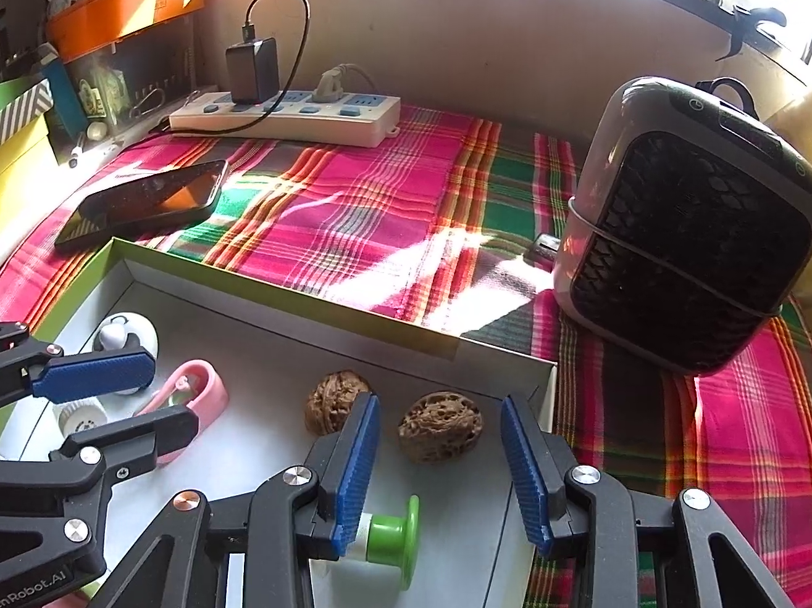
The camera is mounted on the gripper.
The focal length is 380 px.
Q1. how wide would u say the walnut at <441, 427> is
(in m)
A1. 0.030 m.

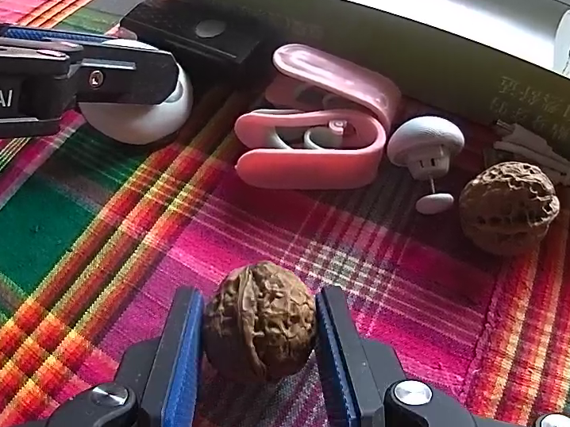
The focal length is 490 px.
Q2. how wide would u say the pink clip at <343, 142> is
(in m)
A2. 0.043 m.

